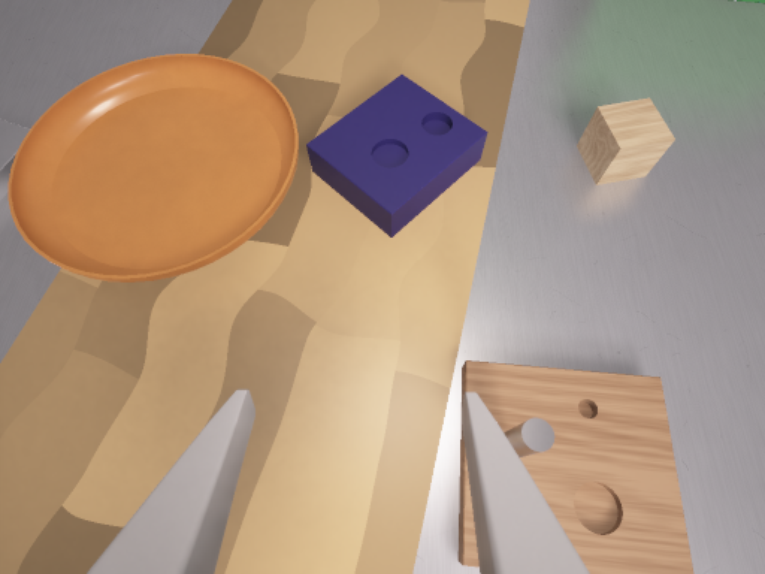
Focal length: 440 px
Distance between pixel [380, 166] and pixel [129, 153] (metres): 0.154 m
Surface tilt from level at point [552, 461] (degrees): 0°
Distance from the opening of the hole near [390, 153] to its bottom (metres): 0.004 m
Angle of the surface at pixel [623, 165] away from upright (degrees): 0°
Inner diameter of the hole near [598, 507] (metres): 0.019 m
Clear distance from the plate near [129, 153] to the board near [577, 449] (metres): 0.123 m
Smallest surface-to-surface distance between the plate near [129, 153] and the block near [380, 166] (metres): 0.005 m
